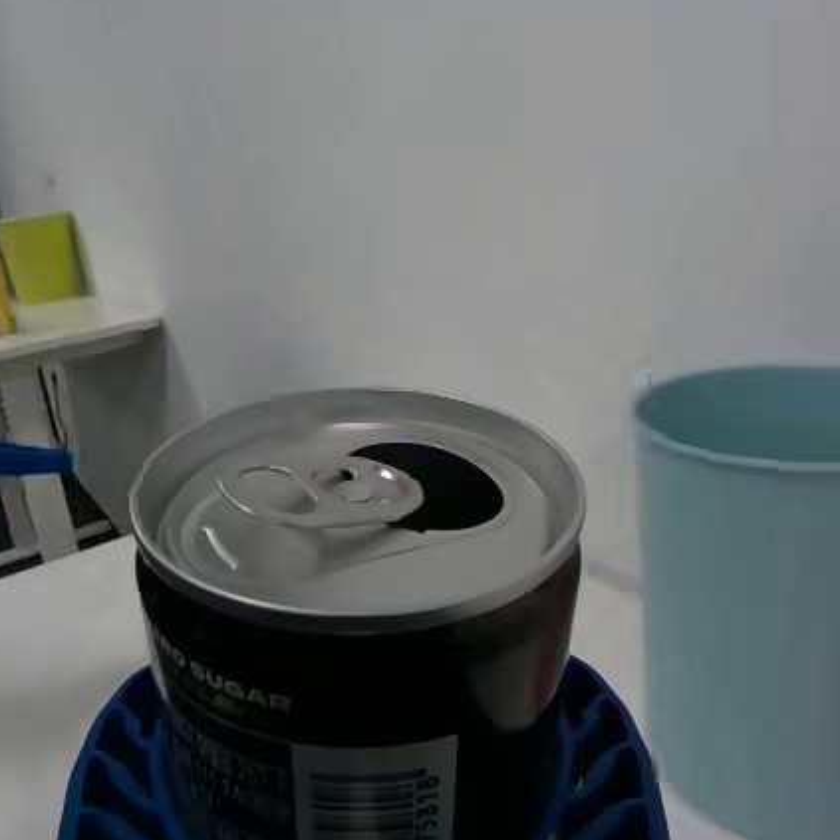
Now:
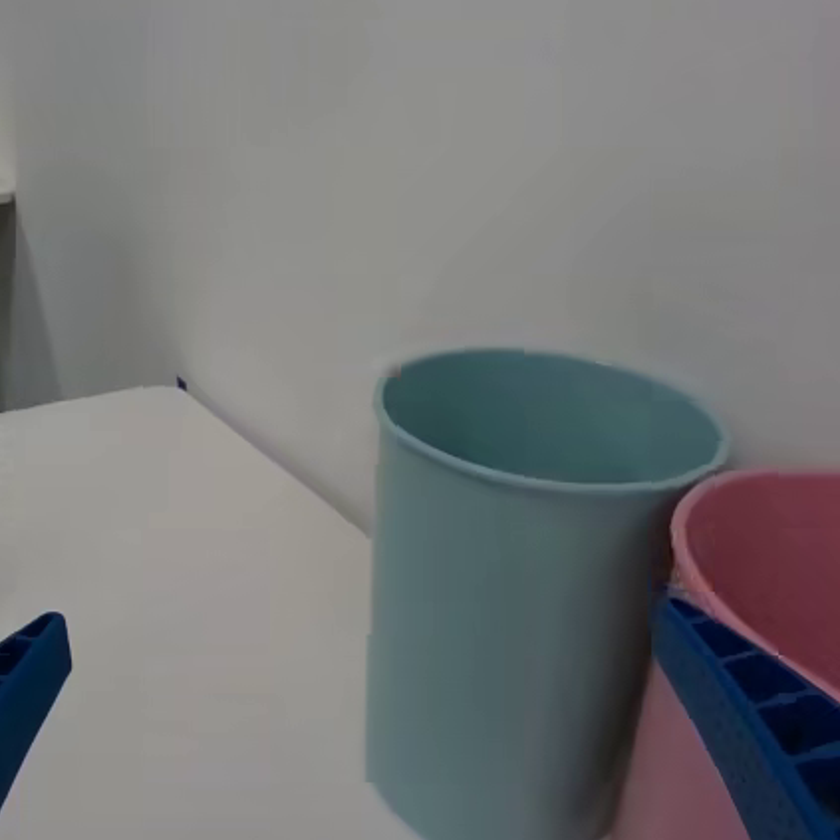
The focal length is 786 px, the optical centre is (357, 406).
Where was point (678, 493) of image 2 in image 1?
out of view
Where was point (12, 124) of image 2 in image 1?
[155, 256]
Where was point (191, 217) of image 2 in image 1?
[354, 307]
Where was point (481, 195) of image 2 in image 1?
[663, 236]
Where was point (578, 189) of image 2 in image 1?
[766, 214]
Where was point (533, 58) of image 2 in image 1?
[699, 108]
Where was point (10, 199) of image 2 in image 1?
[158, 323]
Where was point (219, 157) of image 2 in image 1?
[378, 249]
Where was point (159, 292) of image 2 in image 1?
[325, 382]
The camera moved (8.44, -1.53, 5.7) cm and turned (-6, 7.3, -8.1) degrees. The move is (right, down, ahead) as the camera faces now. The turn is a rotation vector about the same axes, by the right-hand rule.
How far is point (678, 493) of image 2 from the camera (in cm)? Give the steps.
Same point in image 1: out of view, so can't triangulate
Estimated depth ≈ 30.8 cm
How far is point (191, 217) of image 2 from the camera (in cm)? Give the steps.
Same point in image 1: (354, 307)
Lens distortion: small
Without the rotation = (354, 307) rotated by (6, -7.3, 8.1) degrees = (273, 214)
Parallax in x = 273 - 191 = 82 px
Pixels from centre = 273 - 357 = -84 px
Depth = (focal length · move right - pixels from centre · move ahead) / parallax = (786 · 8.44 - (-84) · 5.7) / 82 = (6633.84 - (-478.8)) / 82 = 7112.64 / 82 = 86.7 cm
